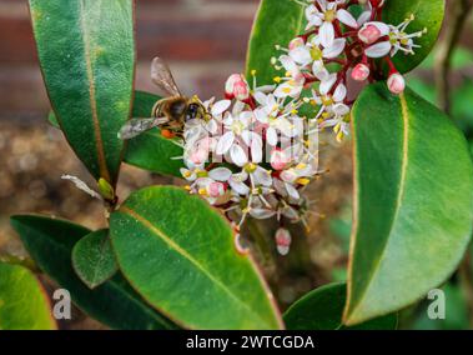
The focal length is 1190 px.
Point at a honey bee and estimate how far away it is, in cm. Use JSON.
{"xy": [166, 108], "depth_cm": 25.2}
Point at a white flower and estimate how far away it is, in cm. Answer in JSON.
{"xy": [237, 135], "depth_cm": 24.9}
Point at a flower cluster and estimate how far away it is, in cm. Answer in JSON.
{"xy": [273, 116], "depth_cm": 25.1}
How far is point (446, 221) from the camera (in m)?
0.225
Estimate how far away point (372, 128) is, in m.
0.235
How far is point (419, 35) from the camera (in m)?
0.251
